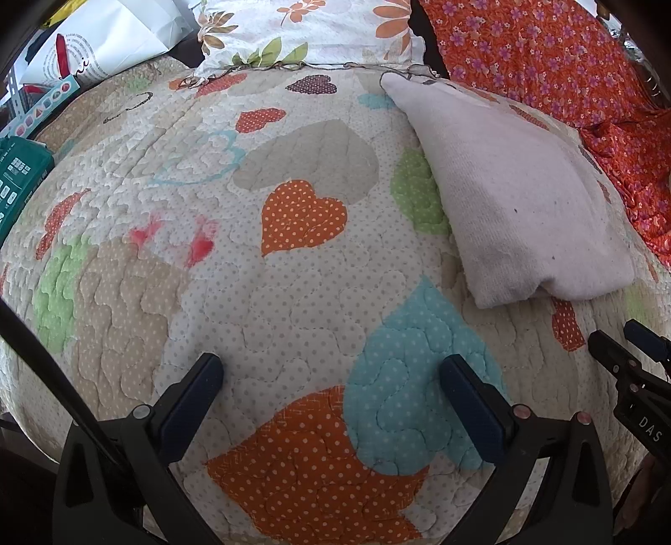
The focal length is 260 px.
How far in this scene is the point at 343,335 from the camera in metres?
0.115

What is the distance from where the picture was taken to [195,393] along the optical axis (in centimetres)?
7.8

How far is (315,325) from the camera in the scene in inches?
4.61

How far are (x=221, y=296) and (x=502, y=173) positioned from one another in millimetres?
166

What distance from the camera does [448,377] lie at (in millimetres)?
95

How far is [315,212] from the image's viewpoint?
0.507 ft

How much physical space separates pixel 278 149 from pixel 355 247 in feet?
0.410

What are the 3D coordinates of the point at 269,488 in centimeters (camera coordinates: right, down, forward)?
(-2.6, 8.8, 8.0)

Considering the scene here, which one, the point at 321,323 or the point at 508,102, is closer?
the point at 321,323

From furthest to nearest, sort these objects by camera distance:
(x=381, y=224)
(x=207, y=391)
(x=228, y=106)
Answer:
(x=228, y=106) → (x=381, y=224) → (x=207, y=391)

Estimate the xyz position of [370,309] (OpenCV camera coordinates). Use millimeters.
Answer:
(19, 14, 122)

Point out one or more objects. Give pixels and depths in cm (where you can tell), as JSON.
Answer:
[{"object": "teal box", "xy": [16, 180]}, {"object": "quilt", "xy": [293, 293], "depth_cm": 12.5}, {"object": "white bag", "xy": [105, 37]}]

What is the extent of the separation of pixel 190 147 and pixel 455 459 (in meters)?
0.315

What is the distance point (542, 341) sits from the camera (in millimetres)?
109

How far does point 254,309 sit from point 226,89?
363mm

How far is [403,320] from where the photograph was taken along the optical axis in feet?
0.389

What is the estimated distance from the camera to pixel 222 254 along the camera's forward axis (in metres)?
0.135

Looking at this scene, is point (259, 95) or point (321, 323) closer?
point (321, 323)
